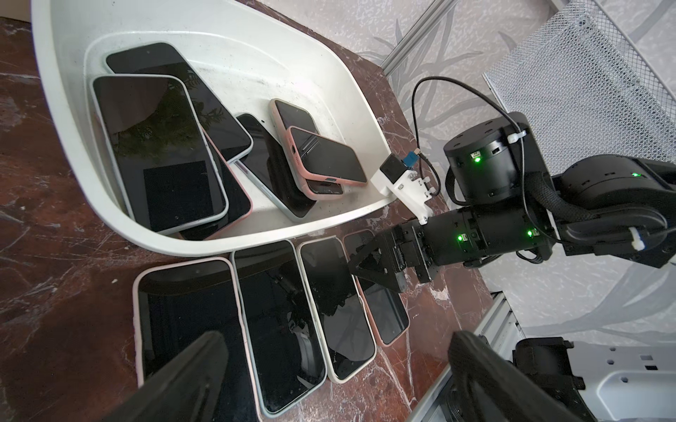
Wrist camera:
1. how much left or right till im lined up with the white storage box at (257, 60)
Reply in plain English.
Roughly 4.7 inches to the left.
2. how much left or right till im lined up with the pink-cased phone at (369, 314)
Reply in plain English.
Roughly 1.8 inches to the right.
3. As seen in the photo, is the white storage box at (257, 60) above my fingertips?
Yes.
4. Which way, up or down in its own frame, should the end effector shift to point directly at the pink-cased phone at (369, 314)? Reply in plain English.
Shift down.
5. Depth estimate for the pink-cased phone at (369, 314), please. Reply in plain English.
Somewhere near 12.5 inches.
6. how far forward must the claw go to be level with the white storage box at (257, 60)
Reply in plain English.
13.9 inches along the approach axis.
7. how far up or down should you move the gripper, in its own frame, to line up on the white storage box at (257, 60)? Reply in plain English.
Move 4.5 inches up.
